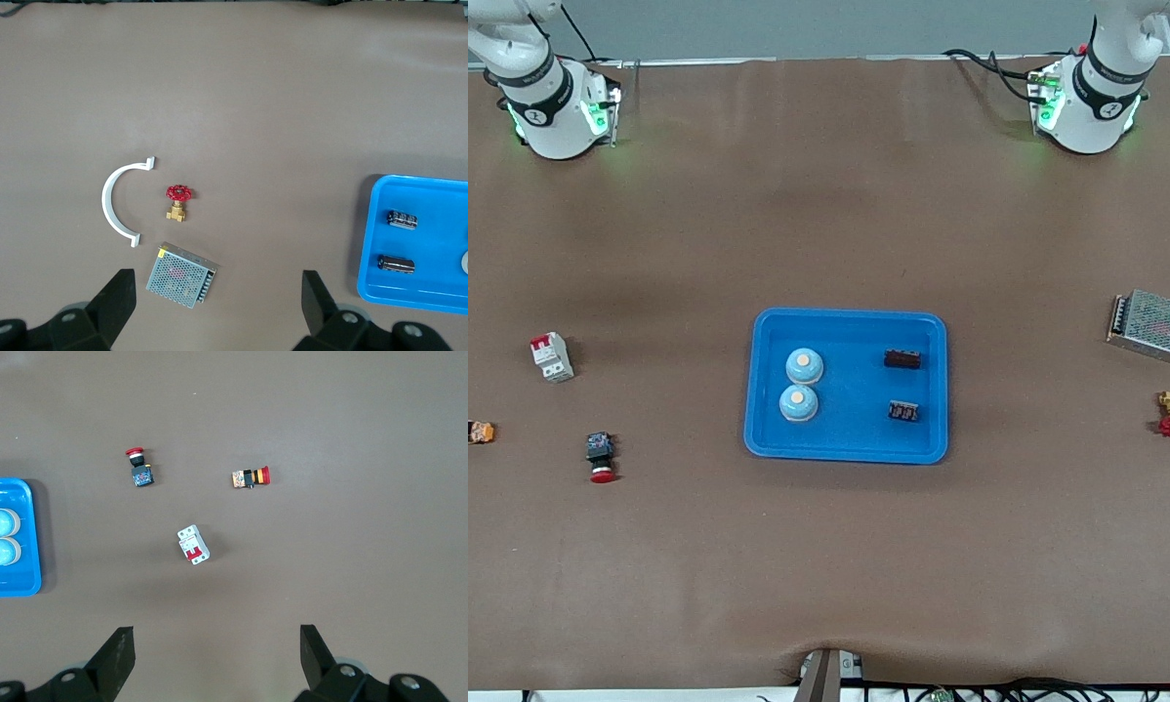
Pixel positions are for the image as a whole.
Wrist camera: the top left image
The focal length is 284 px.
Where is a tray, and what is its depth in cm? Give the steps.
Position in the image: (424, 242)
Opposite edges: (411, 307), (423, 178)
Apparent span = sqrt((423 - 411)**2 + (307 - 178)**2) = 130 px
Actual span ~ 26.4 cm
Distance from the camera = focal length * actual span / apparent span = 284 * 26.4 / 130 = 57.7 cm
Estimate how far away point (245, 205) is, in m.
0.603
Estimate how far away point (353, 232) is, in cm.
58.9
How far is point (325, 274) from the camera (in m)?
0.605
